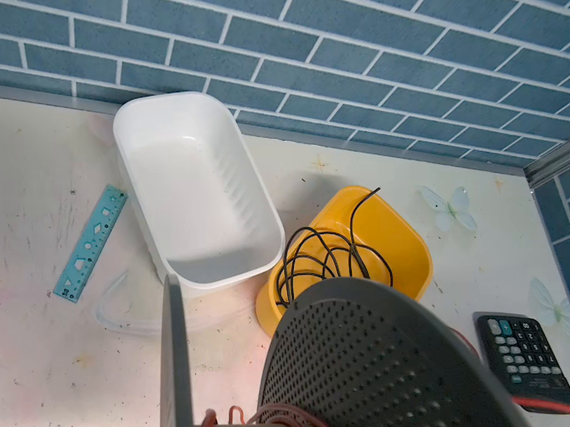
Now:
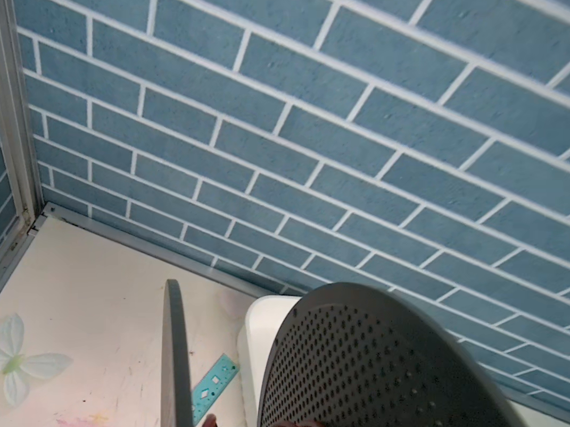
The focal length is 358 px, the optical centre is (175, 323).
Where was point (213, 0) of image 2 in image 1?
out of view
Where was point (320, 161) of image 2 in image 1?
out of view
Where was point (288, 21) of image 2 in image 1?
out of view
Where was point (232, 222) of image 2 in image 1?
[70, 20]
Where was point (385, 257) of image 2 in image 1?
[245, 19]
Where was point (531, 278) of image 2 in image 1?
out of view
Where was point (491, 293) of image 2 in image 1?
[354, 32]
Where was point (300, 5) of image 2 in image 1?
out of view
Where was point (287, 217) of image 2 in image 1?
out of view
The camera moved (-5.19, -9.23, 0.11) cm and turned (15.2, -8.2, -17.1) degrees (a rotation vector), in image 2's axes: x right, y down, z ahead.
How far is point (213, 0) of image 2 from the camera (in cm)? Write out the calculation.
Same point in image 1: out of view, so can't triangulate
Depth by eye ≈ 31.9 cm
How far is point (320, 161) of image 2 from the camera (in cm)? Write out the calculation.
Same point in image 1: out of view, so can't triangulate
Depth by eye ≈ 40.6 cm
